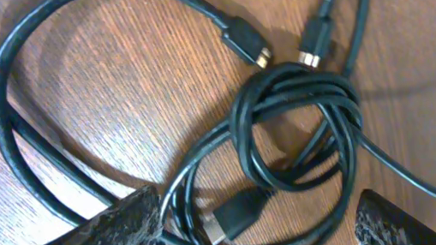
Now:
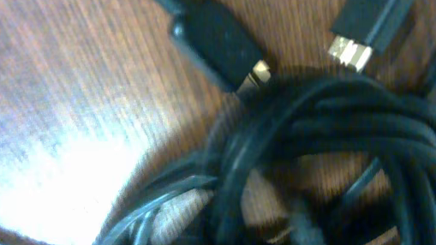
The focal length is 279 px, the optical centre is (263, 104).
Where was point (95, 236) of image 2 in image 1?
[165, 161]
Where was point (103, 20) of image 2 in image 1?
[165, 28]
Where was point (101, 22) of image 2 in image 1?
[164, 29]
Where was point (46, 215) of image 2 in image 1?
[137, 150]
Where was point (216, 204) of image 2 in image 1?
on the gripper
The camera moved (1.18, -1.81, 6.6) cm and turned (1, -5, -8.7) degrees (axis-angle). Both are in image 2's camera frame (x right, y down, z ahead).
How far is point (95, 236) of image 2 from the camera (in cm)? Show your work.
Same point in image 1: (165, 161)
Lens distortion: small
Without the rotation = (165, 161) rotated by (-1, 5, 8.7) degrees = (184, 151)
Disparity in x = 184 - 95 = 89 px
Pixels from centre = 184 - 263 = -79 px
Depth = (focal length · move right - pixels from centre · move ahead) / disparity = (279 · 1.18 - (-79) · 6.6) / 89 = (329.22 - (-521.4)) / 89 = 850.62 / 89 = 9.6 cm
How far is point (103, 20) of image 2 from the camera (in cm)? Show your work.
Same point in image 1: (165, 28)
Lens distortion: small
Without the rotation = (165, 28) rotated by (-1, 5, 8.7) degrees = (204, 23)
Disparity in x = 204 - 103 = 101 px
Pixels from centre = 204 - 263 = -59 px
Depth = (focal length · move right - pixels from centre · move ahead) / disparity = (279 · 1.18 - (-59) · 6.6) / 101 = (329.22 - (-389.4)) / 101 = 718.62 / 101 = 7.1 cm
